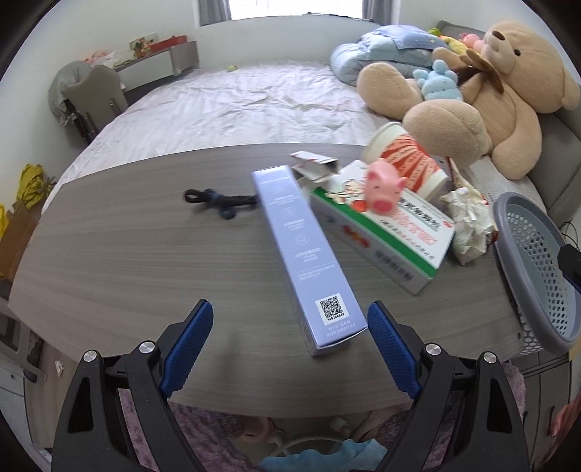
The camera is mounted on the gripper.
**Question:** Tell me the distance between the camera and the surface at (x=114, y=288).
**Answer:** approx. 166 mm

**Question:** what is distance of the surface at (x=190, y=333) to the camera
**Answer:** approx. 86 mm

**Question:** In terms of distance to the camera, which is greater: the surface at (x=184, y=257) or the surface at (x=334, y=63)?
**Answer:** the surface at (x=334, y=63)

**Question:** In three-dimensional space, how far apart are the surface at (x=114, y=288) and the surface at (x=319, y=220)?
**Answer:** approx. 213 mm

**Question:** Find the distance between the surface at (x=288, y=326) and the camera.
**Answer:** approx. 154 mm

